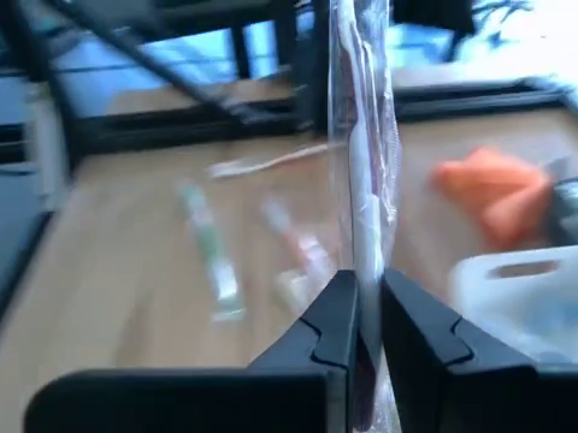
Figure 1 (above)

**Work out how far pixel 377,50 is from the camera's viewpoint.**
It's roughly 5.2 inches from the lens.

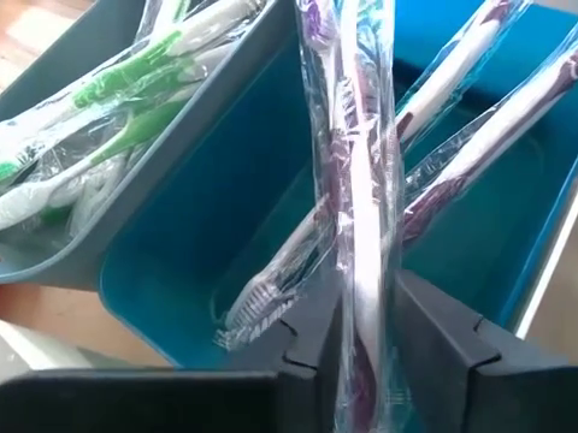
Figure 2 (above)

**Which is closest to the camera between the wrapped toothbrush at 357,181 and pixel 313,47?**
Should be the wrapped toothbrush at 357,181.

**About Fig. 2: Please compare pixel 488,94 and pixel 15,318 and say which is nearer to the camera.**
Should be pixel 488,94.

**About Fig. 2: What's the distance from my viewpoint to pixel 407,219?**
Depth: 5.5 inches.

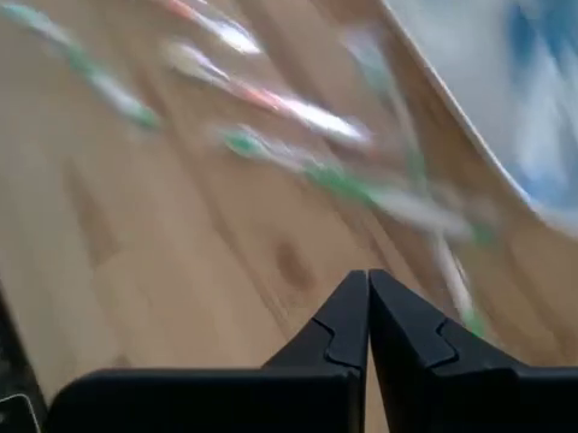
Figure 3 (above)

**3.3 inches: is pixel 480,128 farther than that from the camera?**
yes

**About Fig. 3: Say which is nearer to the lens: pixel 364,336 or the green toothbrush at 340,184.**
Pixel 364,336 is closer.

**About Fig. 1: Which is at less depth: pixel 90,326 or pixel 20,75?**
Pixel 90,326 sits closer.

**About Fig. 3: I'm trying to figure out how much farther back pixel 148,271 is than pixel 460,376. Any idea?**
Looks like 10.3 inches.

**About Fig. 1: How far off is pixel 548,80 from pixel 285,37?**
I get 19.7 inches.

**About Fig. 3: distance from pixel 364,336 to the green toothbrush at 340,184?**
7.0 inches

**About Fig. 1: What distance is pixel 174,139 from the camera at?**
About 22.5 inches from the camera.

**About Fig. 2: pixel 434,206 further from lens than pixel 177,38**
no

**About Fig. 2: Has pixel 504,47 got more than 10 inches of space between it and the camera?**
no

